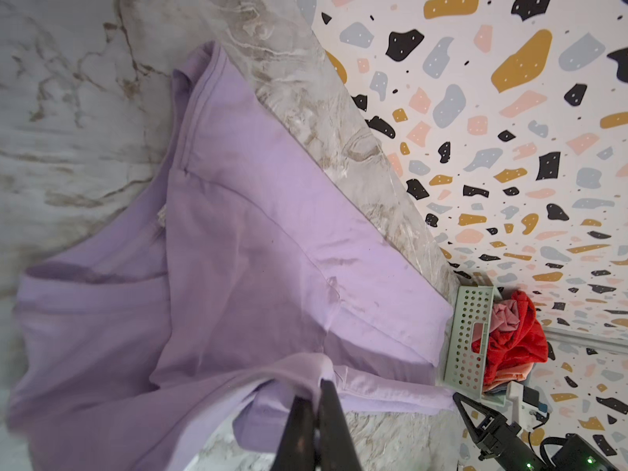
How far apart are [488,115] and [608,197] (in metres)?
0.216

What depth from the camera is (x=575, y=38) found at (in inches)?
9.91

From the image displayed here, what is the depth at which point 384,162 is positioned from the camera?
43.0 cm

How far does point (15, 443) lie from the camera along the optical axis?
0.499 feet

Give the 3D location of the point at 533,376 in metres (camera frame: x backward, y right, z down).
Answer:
(-0.767, 0.667, 0.399)

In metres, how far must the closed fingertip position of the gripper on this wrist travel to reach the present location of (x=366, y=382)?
0.316

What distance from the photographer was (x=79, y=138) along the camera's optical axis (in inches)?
6.91

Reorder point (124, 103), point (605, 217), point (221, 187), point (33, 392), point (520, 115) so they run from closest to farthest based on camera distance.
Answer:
point (33, 392), point (124, 103), point (221, 187), point (520, 115), point (605, 217)

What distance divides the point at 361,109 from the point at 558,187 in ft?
1.030

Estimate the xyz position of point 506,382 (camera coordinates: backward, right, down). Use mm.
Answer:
(-682, 518, 369)

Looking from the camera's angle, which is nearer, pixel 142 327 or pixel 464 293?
pixel 142 327

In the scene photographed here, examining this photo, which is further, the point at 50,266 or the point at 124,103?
the point at 124,103

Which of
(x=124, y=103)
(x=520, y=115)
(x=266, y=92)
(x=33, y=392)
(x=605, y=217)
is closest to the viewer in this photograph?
(x=33, y=392)

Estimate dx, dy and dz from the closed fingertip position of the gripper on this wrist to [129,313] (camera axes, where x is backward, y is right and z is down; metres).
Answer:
(-0.101, -0.134, -0.002)

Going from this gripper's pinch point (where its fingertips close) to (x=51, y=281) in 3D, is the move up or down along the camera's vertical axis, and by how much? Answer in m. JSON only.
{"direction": "up", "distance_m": 0.028}

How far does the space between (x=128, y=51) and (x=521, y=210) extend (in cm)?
56.2

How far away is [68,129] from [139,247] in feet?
0.260

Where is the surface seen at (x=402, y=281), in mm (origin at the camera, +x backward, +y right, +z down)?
(-469, 160, 79)

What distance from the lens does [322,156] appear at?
33.3cm

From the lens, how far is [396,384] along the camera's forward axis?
0.415 m

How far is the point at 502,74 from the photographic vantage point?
0.983ft

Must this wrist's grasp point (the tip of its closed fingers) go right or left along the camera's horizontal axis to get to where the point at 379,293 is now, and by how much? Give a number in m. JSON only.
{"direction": "right", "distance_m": 0.106}

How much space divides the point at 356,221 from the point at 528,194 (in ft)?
0.964

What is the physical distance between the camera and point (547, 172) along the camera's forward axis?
0.376 metres

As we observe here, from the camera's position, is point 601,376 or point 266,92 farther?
point 601,376

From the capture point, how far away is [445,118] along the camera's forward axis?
0.368 meters

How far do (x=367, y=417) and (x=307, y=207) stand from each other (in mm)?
323
